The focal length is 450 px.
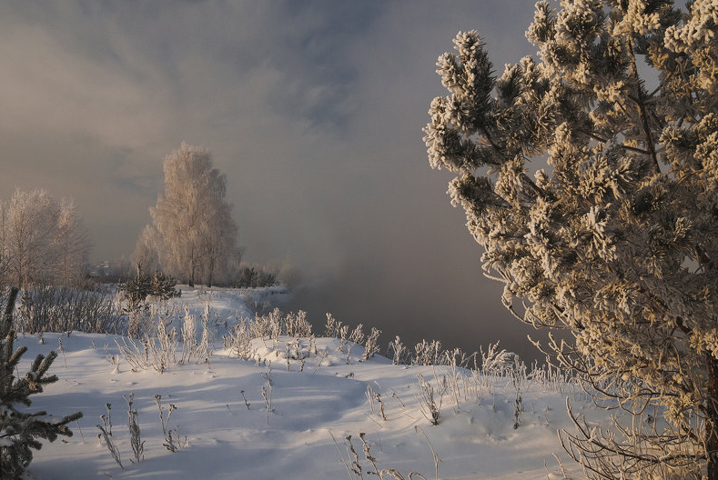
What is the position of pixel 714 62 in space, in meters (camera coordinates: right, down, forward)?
(1.94, -0.99, 2.80)

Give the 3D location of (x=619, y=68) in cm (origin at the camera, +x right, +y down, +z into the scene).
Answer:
(150, -101, 289)

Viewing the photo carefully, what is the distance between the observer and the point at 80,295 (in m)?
14.6

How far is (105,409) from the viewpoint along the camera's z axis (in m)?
4.39

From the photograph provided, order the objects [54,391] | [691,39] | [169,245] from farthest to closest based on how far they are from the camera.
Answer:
1. [169,245]
2. [54,391]
3. [691,39]

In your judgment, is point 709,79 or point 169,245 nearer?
point 709,79

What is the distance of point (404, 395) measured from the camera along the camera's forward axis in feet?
17.9

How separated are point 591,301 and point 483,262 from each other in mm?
659

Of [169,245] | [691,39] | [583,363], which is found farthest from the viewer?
[169,245]

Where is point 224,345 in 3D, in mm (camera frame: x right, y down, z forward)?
(-3179, 2460, 10016)

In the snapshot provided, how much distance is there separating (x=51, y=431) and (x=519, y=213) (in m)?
3.52

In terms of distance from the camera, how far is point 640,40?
303 cm

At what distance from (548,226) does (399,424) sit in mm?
2764

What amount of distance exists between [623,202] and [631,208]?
0.15 feet

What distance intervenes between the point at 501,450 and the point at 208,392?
3176mm

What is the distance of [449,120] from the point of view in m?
2.80

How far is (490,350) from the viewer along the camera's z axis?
652cm

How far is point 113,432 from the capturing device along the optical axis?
3.87 m

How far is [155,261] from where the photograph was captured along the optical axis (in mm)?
35282

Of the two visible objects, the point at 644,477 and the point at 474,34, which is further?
the point at 644,477

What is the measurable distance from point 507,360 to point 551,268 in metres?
7.03

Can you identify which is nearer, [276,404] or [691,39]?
[691,39]

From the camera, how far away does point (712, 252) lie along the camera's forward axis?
10.1ft
